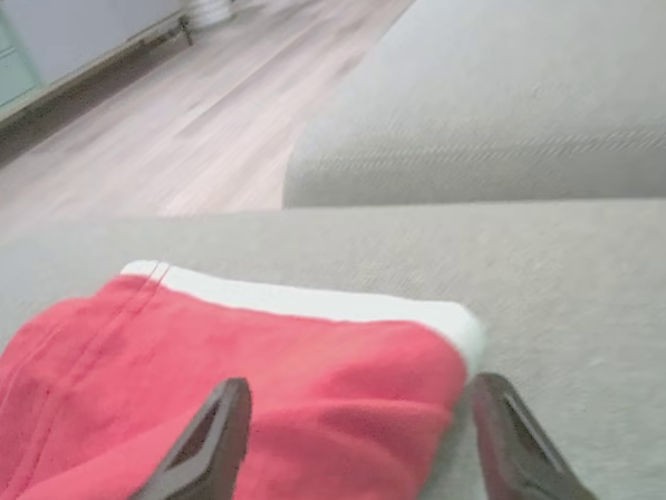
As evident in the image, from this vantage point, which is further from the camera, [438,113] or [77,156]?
[77,156]

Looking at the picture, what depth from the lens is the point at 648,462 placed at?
0.502ft

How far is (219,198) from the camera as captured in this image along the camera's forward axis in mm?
1403

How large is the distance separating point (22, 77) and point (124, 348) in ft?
8.085

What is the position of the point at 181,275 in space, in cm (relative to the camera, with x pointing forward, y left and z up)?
(23.3, 6.3, -1.1)

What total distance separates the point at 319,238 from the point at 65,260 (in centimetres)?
21.2

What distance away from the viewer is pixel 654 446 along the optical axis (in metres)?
0.157

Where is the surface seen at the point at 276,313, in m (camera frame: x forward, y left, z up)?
(0.207, 0.022, -0.024)

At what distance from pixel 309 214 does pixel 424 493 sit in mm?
250

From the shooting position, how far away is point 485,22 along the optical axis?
0.648 m

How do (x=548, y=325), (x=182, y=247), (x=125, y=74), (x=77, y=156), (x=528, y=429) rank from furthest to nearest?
(x=125, y=74)
(x=77, y=156)
(x=182, y=247)
(x=548, y=325)
(x=528, y=429)

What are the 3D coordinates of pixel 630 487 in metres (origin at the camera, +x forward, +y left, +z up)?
(0.148, -0.088, -0.069)

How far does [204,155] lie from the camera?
169.1 cm

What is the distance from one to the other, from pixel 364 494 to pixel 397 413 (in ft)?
0.081

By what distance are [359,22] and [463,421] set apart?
2.545m

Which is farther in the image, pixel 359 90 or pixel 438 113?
pixel 359 90

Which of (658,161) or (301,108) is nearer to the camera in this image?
(658,161)

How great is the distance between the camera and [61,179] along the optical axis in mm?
1880

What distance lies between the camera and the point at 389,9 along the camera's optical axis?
2.578 metres

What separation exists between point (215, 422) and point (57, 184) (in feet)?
6.428

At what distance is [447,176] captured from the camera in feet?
1.626

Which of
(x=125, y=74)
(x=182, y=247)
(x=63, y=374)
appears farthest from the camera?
(x=125, y=74)

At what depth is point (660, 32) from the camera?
19.83 inches
